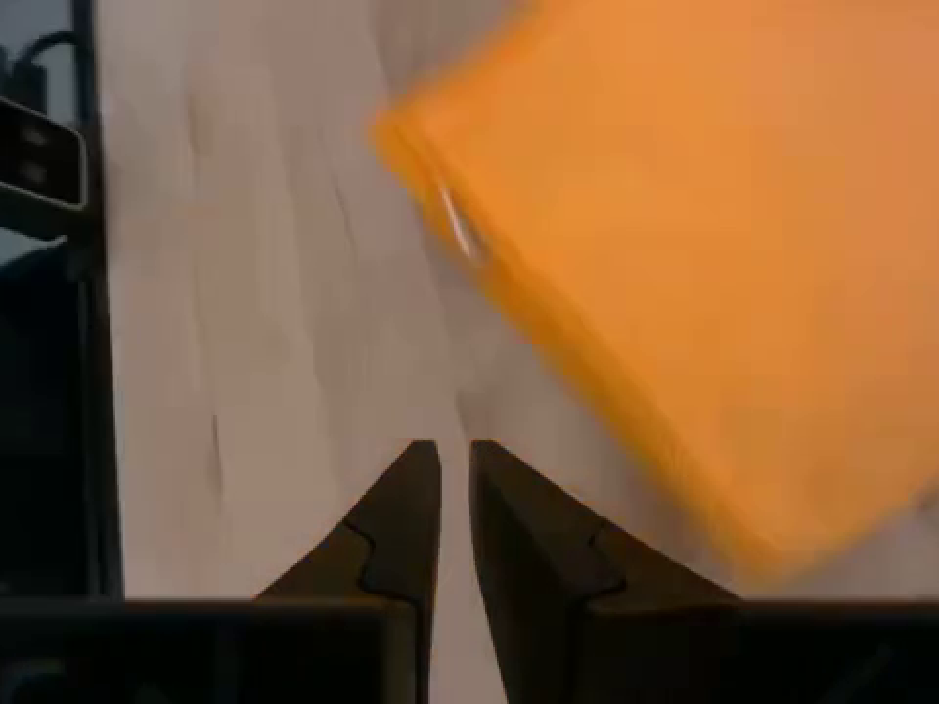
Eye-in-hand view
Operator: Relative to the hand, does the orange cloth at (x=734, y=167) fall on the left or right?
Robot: right
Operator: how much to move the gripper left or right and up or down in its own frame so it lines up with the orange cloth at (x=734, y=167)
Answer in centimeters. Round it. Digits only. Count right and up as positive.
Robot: [7, 4]
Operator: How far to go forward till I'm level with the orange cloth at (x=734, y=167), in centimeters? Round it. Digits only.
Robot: 6
